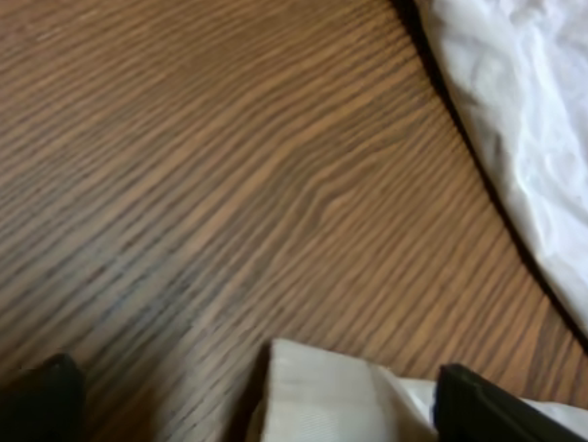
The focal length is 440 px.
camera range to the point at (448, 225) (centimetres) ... 15.8
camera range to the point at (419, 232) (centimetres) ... 15.2
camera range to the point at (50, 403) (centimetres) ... 7.9
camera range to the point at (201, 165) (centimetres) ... 12.6
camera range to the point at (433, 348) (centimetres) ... 14.0
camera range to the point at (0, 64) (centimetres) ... 11.0
